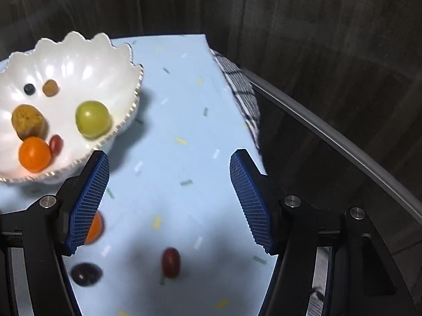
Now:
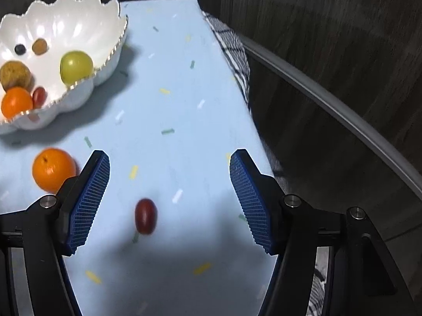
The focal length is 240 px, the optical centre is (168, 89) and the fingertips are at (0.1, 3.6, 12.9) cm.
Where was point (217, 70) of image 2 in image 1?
[229, 116]
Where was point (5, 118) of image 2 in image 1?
[27, 173]
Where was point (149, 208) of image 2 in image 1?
[174, 256]
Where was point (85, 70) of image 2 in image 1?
[102, 122]
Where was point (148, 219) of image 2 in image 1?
[173, 265]
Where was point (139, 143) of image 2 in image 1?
[160, 194]
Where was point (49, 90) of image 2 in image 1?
[64, 138]
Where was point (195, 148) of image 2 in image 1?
[212, 197]
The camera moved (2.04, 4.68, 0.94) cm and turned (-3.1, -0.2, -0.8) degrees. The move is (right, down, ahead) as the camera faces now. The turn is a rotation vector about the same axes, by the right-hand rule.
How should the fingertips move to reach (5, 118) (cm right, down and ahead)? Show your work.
Same point in image 1: (27, 173)
Lens distortion: too large to triangulate
Depth ≈ 26.5 cm
Right of the camera ≈ -21.8 cm
Down from the camera ≈ 3.9 cm
From the fingertips = (right, down, depth) − fingertips = (-21.8, 3.9, 26.5) − (0.1, 3.6, 12.9) = (-21.9, 0.3, 13.6) cm
If I closed now, would that point be between the fingertips? no
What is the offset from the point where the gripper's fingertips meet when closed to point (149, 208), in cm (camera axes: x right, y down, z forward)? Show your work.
Same point in image 1: (174, 256)
Lens distortion: too large to triangulate
Depth ≈ 18.3 cm
Right of the camera ≈ -1.6 cm
Down from the camera ≈ 10.0 cm
From the fingertips = (right, down, depth) − fingertips = (-1.6, 10.0, 18.3) − (0.1, 3.6, 12.9) = (-1.7, 6.4, 5.4) cm
If I closed now, would that point be between the fingertips? no
